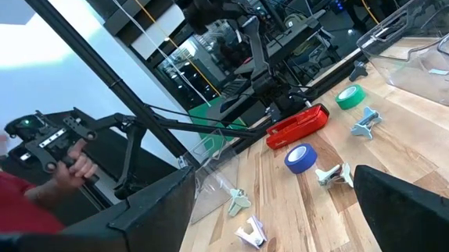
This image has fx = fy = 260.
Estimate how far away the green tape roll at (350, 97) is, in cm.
54.7
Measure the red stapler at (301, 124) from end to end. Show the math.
Physical span ≈ 17.0 cm
Endpoints: (266, 141), (328, 112)
Apparent span = √((328 - 266)² + (141 - 112)²) = 68 px
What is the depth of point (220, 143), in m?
0.820
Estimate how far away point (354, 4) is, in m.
3.316
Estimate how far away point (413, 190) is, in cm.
8.1
